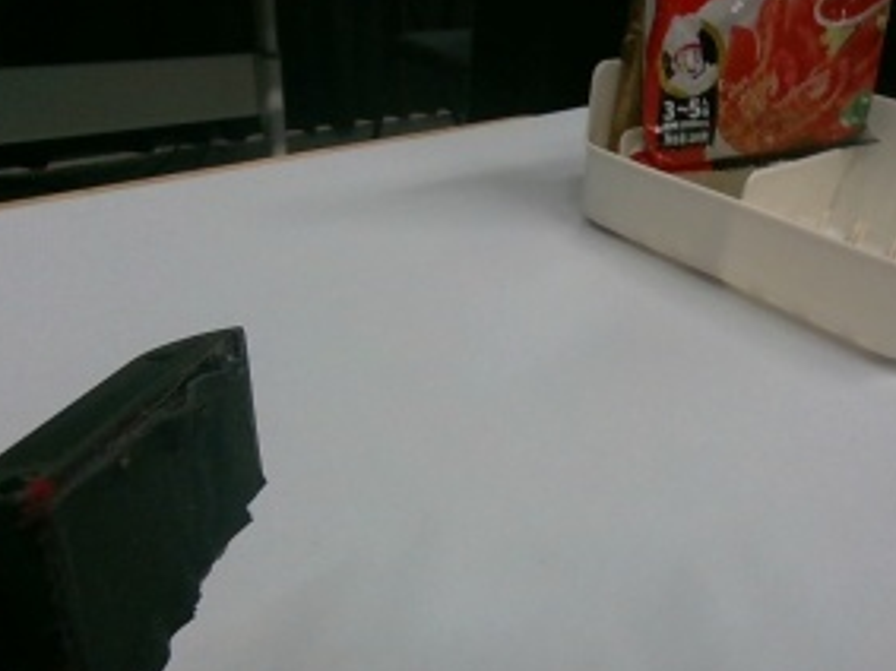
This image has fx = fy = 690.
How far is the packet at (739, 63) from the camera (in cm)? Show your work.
Real size ~ 14.3 cm
Edge pixels: (625, 63), (878, 63)
Apparent size = 878 - 625 = 253 px
Depth = focal length * real size / apparent size = 690 * 14.3 / 253 = 39.0 cm
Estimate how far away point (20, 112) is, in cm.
141.4
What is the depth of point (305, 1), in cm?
208.1
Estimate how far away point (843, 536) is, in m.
0.231
